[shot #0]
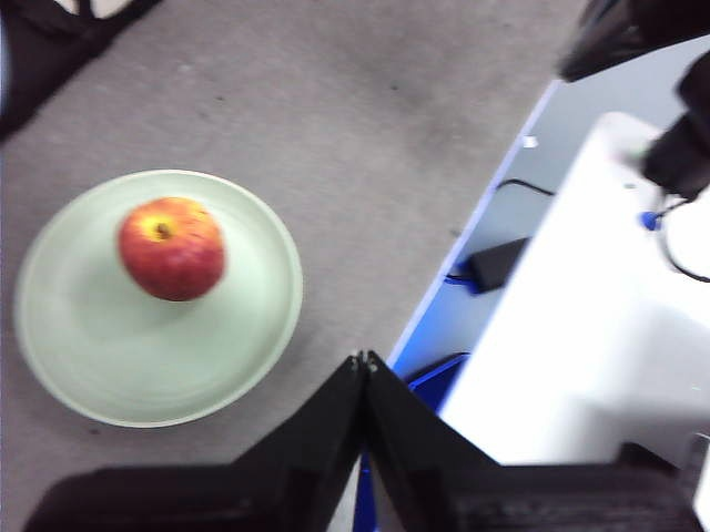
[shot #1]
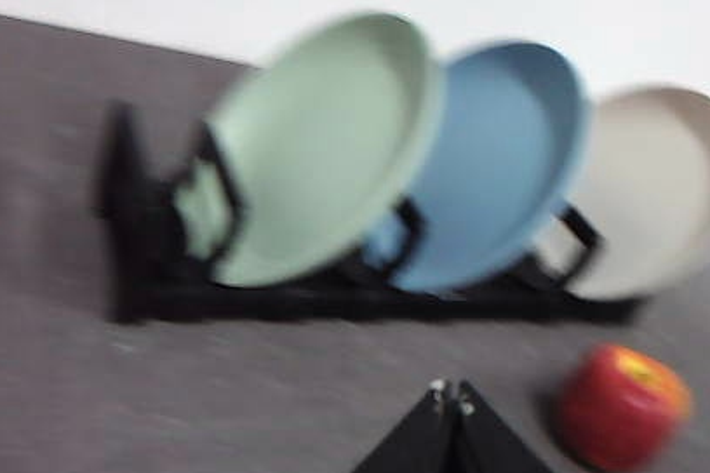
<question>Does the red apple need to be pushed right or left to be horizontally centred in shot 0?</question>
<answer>Right</answer>
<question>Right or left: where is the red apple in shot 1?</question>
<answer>Right</answer>
